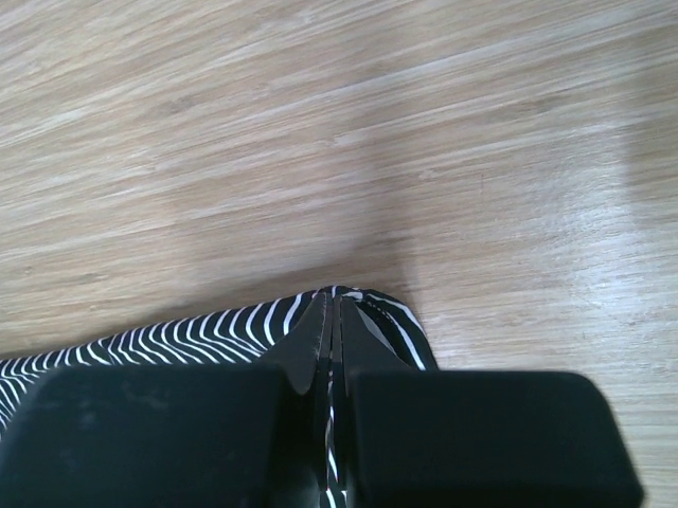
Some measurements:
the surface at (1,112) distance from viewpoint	22 centimeters
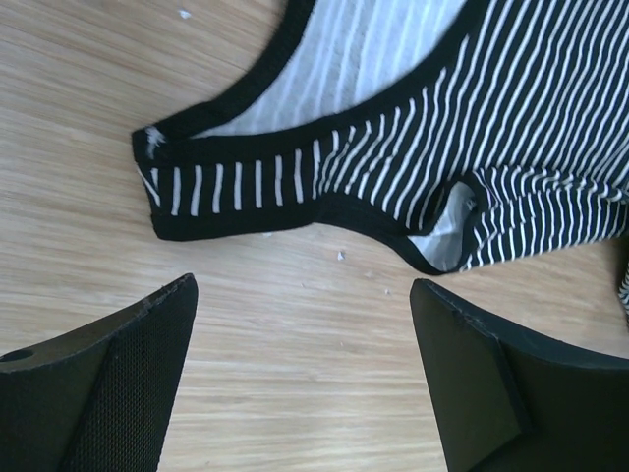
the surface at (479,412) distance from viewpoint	9 centimeters
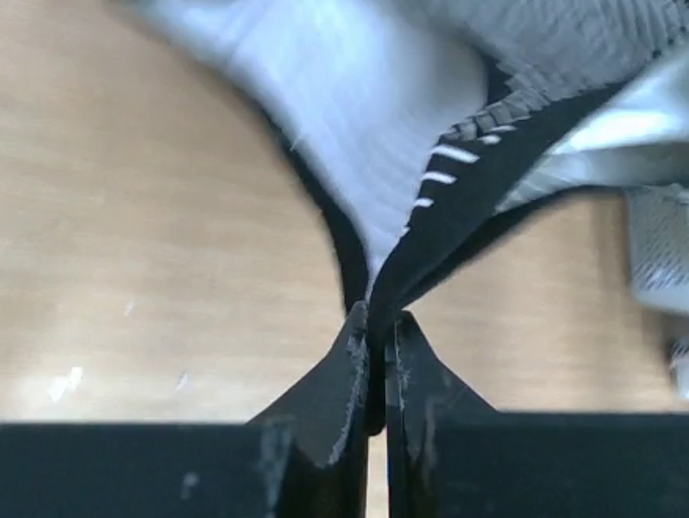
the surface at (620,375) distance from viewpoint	69 centimeters
